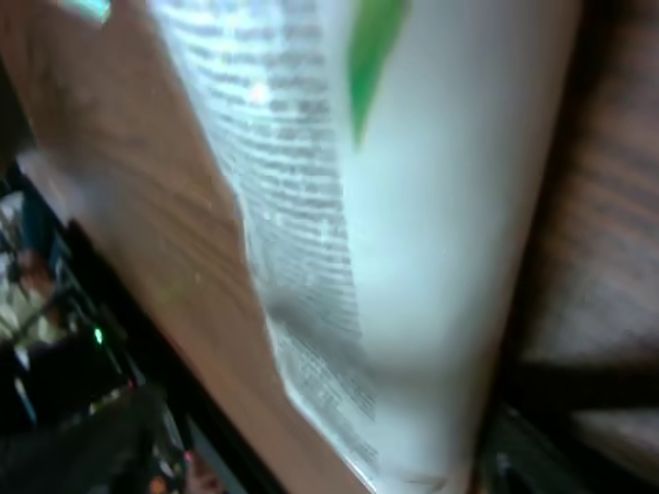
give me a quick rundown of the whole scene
A pale tube-shaped package with a green mark and a block of small print lies on a brown wood-grain surface, seen close up and blurry. Dark gripper parts show along the bottom edge. Past the edge of the surface on the left there's a dark, cluttered background with a few small lights.
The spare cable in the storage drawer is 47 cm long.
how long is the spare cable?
47 cm
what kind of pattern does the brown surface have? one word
Woodgrain
How far is the tube at (x=433, y=206) from where the picture was taken in inches? Roughly is fine.
2 inches, roughly.
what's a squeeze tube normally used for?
It holds a cream, gel or paste that you squeeze out as needed.
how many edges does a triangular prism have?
A triangular prism has nine edges.
